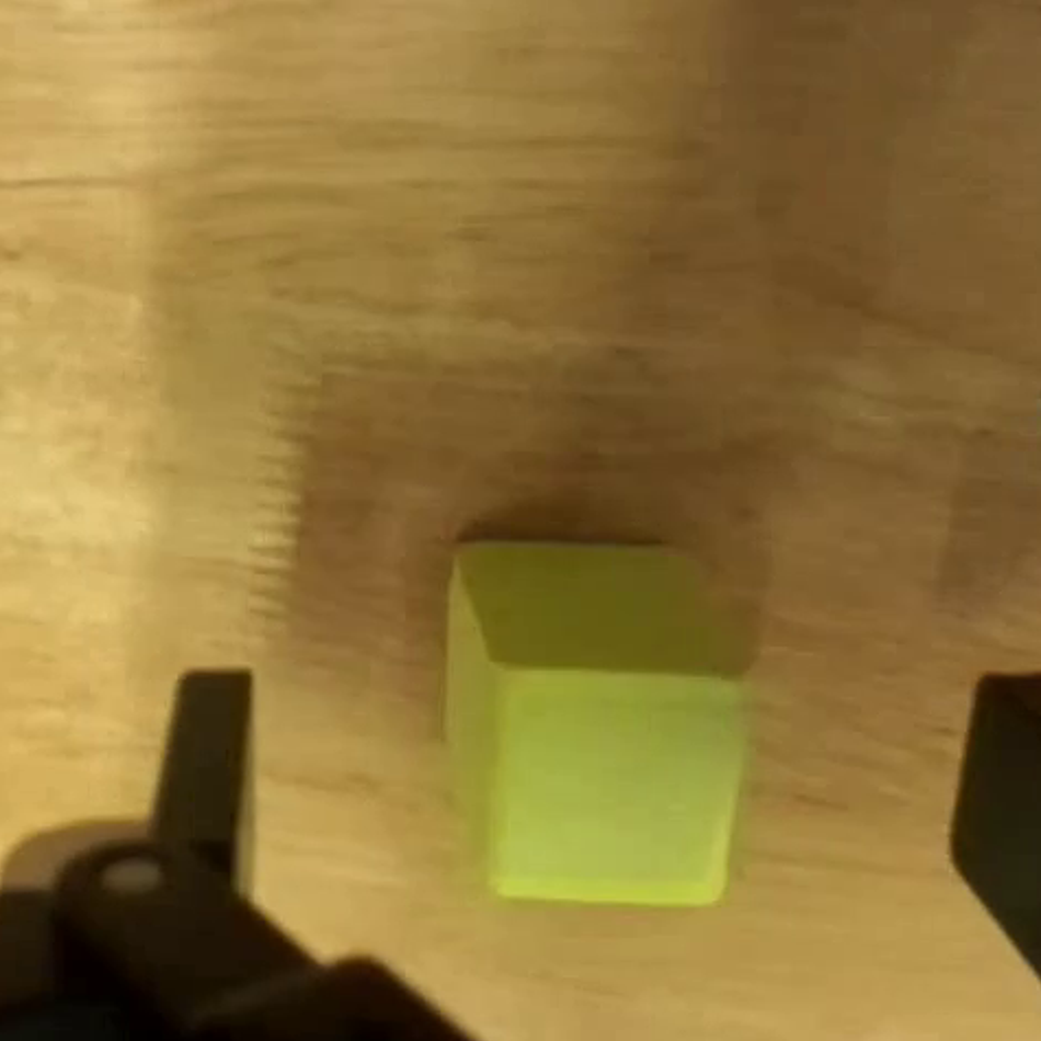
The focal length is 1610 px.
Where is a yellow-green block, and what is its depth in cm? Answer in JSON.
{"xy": [592, 682], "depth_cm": 17.3}
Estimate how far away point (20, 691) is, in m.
0.219
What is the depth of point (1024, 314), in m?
0.177
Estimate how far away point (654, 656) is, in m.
0.175
